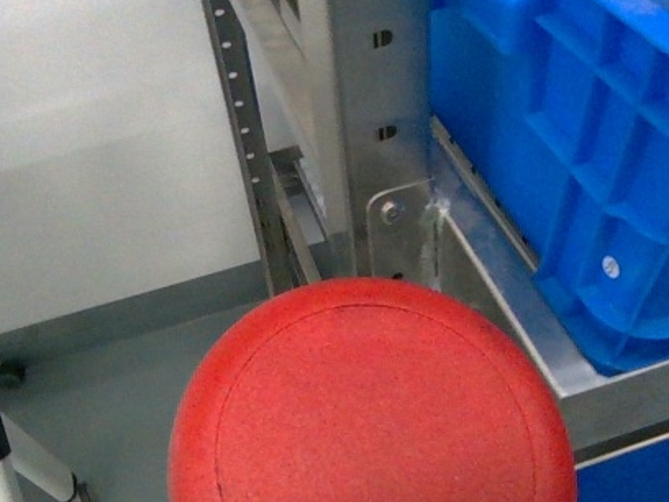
Prompt: Please report the distance between the lens and the surface at [284, 217]. Measure in m. No need to be exact. Format: JSON
Response: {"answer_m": 1.08}

Prompt: Please report the distance between the lens and the surface at [641, 351]. Measure in m. No need to be exact. Format: JSON
Response: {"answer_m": 0.31}

Prompt: Please report the distance between the lens and the surface at [215, 437]. Measure in m. No need to be exact. Format: JSON
Response: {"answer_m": 0.06}

